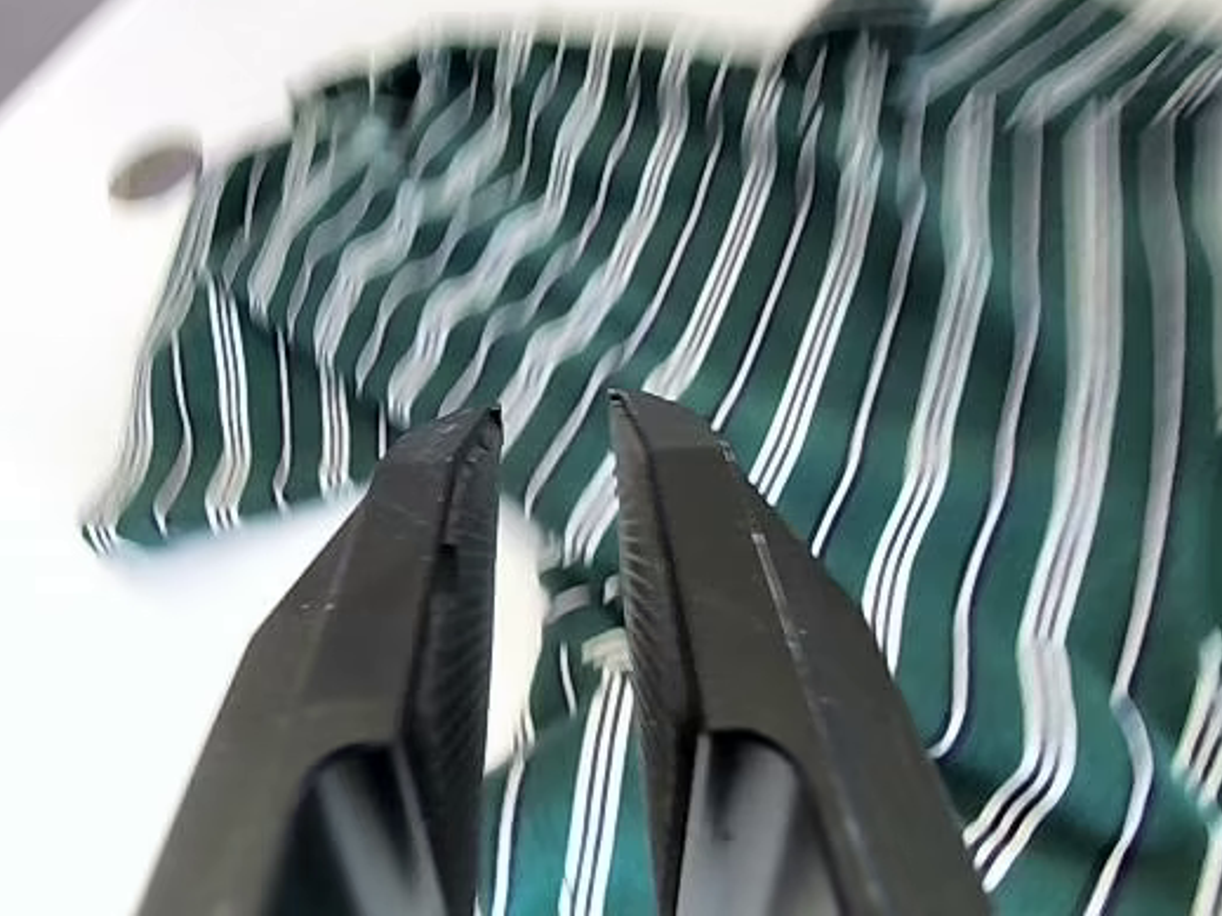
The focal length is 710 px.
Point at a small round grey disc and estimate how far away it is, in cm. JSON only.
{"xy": [165, 163], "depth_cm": 38.9}
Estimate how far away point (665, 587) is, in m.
0.062
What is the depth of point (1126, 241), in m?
0.248
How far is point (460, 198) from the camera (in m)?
0.319
